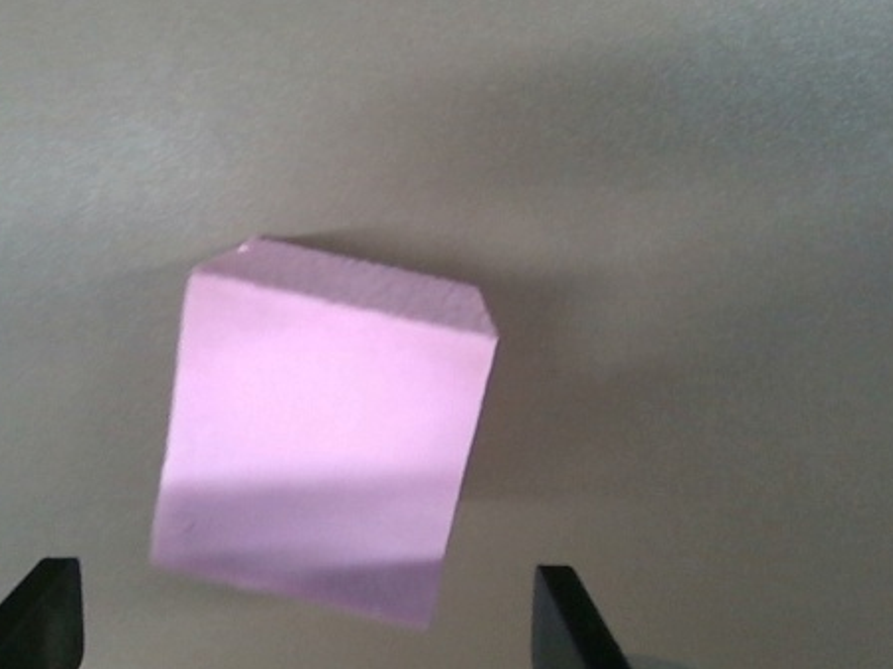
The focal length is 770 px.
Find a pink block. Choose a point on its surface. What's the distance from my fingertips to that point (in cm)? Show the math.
Where the fingertips would meet: at (308, 603), depth ≈ 16.4 cm
Pink block: at (331, 379), depth ≈ 14.5 cm
Ahead = object depth − fingertip depth = 14.5 − 16.4 = -1.9 cm
Right of the fingertips ≈ 0.6 cm
Down from the fingertips ≈ -5.0 cm
Total distance = √(ahead² + right² + down²) = √((-1.9)² + 0.6² + (-5.0)²) = 5.4 cm
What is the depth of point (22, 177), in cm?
20.1
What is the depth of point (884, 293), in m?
0.191
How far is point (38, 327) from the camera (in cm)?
21.0
